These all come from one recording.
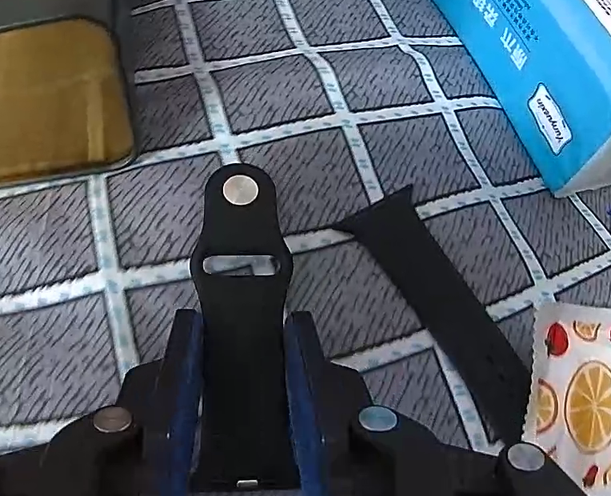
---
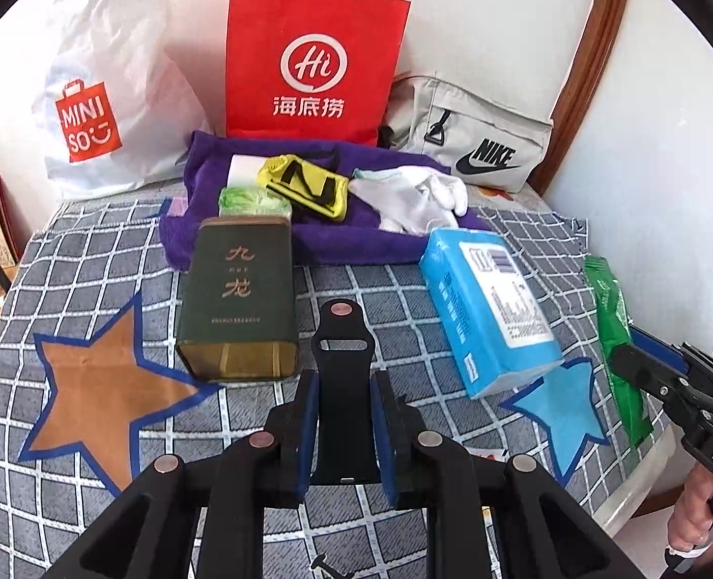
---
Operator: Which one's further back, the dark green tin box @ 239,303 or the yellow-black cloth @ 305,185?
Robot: The yellow-black cloth
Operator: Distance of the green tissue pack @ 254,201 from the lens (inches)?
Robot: 11.8 inches
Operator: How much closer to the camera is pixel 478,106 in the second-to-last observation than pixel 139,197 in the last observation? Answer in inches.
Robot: 5.4 inches
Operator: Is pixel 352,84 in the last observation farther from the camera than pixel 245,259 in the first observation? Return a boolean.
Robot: True
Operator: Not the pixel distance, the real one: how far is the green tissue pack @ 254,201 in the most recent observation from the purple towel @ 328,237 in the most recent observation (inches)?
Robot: 3.5 inches
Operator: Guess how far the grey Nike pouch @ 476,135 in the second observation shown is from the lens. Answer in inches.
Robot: 17.5 inches
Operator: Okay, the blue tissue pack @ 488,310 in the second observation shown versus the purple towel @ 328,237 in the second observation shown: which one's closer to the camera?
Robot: The blue tissue pack
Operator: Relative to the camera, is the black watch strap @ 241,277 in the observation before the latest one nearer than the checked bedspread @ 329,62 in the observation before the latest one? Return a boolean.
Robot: True
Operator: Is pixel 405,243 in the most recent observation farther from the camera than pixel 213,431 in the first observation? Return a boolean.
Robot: True
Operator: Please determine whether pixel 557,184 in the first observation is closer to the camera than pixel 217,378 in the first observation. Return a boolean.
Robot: False
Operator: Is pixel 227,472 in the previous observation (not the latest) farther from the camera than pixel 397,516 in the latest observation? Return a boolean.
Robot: False
